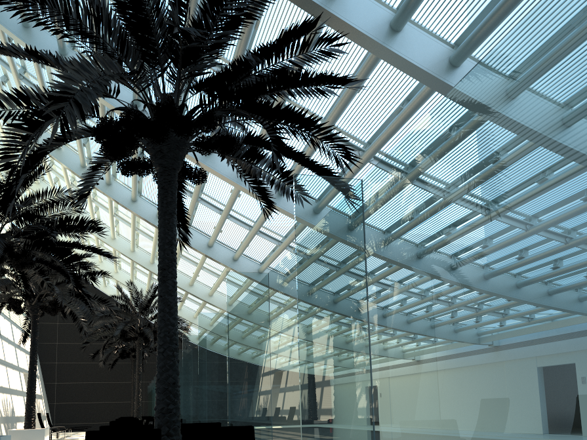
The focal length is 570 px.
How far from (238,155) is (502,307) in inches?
248

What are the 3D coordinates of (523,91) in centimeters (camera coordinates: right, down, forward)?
(97, -53, 257)

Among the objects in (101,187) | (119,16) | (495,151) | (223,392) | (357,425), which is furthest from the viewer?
(101,187)

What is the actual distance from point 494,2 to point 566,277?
6610 millimetres

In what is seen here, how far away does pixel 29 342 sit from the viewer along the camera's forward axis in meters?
31.3

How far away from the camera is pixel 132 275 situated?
28.6 metres

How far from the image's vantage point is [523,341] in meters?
2.36

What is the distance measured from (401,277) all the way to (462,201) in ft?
2.37

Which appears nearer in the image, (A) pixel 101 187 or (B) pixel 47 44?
(B) pixel 47 44

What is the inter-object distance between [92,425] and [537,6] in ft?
118

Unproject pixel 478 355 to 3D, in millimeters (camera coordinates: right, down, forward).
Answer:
(871, 631, 2647)

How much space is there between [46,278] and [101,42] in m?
9.15

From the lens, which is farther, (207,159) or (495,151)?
(207,159)

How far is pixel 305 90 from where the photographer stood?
8.43m

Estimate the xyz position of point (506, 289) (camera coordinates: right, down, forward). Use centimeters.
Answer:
(93, 30, 251)

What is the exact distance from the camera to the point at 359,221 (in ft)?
13.5

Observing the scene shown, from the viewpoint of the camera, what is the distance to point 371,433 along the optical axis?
143 inches

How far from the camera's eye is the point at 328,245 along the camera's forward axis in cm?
399

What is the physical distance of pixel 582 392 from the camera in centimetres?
203

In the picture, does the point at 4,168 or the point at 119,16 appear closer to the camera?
the point at 4,168

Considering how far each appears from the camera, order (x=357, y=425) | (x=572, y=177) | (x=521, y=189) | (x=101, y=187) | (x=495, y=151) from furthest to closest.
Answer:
(x=101, y=187)
(x=357, y=425)
(x=495, y=151)
(x=521, y=189)
(x=572, y=177)

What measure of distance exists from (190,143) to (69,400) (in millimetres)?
30835

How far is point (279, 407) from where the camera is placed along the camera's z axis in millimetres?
5948
